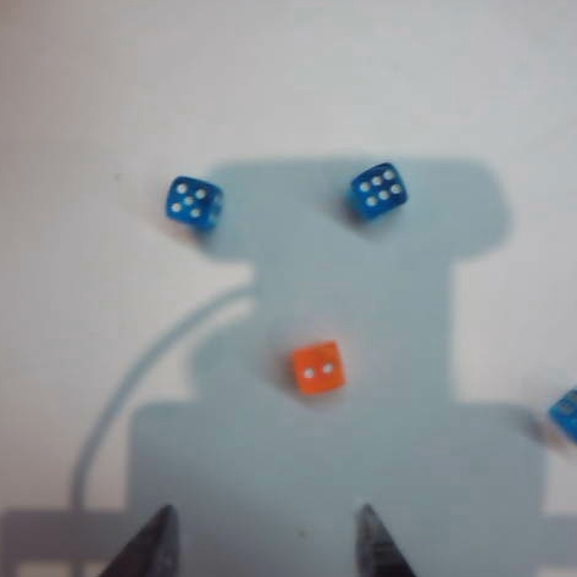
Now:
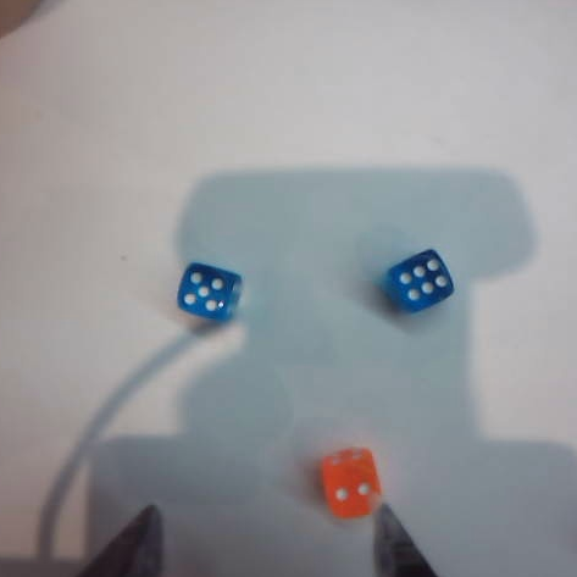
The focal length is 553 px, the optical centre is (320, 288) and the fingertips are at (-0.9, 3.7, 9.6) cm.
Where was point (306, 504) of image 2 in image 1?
[279, 389]
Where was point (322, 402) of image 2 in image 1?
[293, 300]
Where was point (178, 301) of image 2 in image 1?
[166, 210]
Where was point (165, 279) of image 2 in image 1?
[154, 193]
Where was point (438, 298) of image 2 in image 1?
[393, 204]
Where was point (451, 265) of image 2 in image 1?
[407, 180]
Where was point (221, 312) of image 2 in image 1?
[203, 220]
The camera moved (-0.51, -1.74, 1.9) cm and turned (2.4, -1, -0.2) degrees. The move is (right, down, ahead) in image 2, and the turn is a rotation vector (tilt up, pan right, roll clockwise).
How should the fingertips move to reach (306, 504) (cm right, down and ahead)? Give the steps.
Same point in image 1: (279, 389)
Lens distortion: small
With the camera's turn undone = (279, 389) rotated by (-2.4, 1, 0.2) degrees = (288, 413)
Parallax in y = 413 - 504 = -91 px
Pixels from centre = 413 - 288 = 125 px
Depth = (focal length * move down - pixels from centre * move ahead) / parallax = (553 * (-1.74) - 125 * 1.9) / (-91) = (-962.22 - 237.5) / (-91) = -1199.72 / (-91) = 13.2 cm
Right of the camera = (x - centre x) * depth / focal length = (306 - 320) * 13.2 / 553 = -0.3 cm
Down from the camera = (y - centre y) * depth / focal length = (504 - 288) * 13.2 / 553 = 5.2 cm
Offset = (right, down, depth) - fingertips = (-0.3, 5.2, 13.2) - (-0.9, 3.7, 9.6) = (0.6, 1.5, 3.6) cm
If I closed now, would that point be between the fingertips? no
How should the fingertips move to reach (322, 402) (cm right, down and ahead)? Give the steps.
Same point in image 1: (293, 300)
Lens distortion: small
With the camera's turn undone = (293, 300) rotated by (-2.4, 1, 0.2) degrees = (303, 323)
Parallax in y = 323 - 402 = -79 px
Pixels from centre = 323 - 288 = 35 px
Depth = (focal length * move down - pixels from centre * move ahead) / parallax = (553 * (-1.74) - 35 * 1.9) / (-79) = (-962.22 - 66.5) / (-79) = -1028.72 / (-79) = 13.0 cm
Right of the camera = (x - centre x) * depth / focal length = (322 - 320) * 13.0 / 553 = 0.0 cm
Down from the camera = (y - centre y) * depth / focal length = (402 - 288) * 13.0 / 553 = 2.7 cm
Offset = (right, down, depth) - fingertips = (0.0, 2.7, 13.0) - (-0.9, 3.7, 9.6) = (0.9, -1.0, 3.4) cm
If I closed now, would that point be between the fingertips? no
